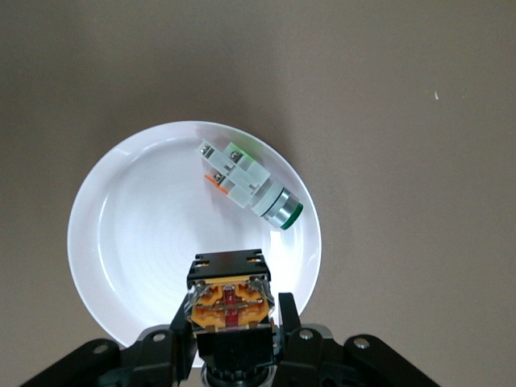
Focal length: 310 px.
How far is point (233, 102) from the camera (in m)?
0.234
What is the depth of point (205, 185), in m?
0.238
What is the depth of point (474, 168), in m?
0.244
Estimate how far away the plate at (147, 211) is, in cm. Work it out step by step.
Physical size ≈ 18.0 cm
Edge pixels: (67, 251), (312, 201)
Size in the image = √((312 - 67)² + (251 - 201)²) = 250 px
Depth = focal length · physical size / size in the image = 310 · 18.0 / 250 = 22.3 cm
